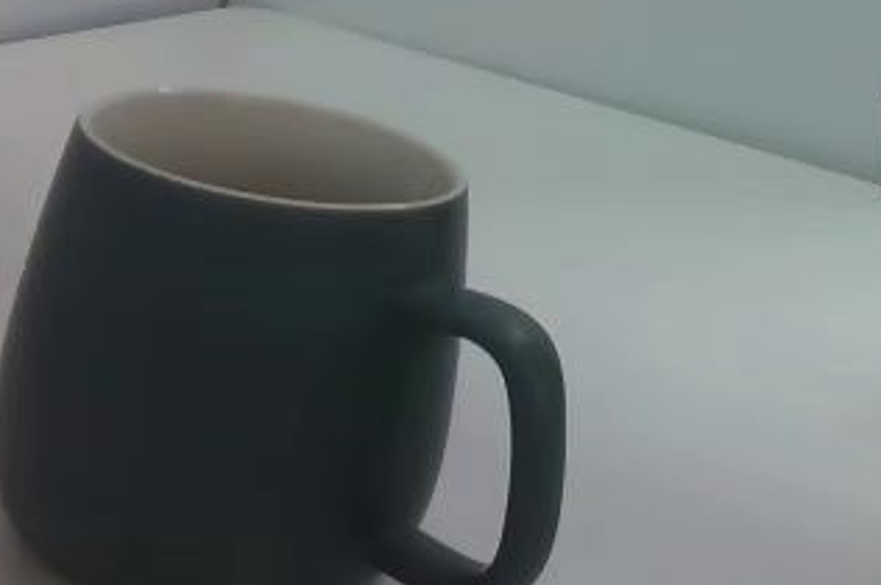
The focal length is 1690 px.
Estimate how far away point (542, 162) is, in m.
0.746
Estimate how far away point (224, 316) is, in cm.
31.5
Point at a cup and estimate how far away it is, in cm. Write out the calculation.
Location: (241, 318)
Edges: (7, 345), (561, 376)
Span in pixels = sqrt((561 - 7)^2 + (376 - 345)^2) = 555 px
Physical span: about 11.1 cm
Distance from the camera = focal length * physical span / span in pixels = 1690 * 11.1 / 555 = 33.8 cm
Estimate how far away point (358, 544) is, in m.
0.337
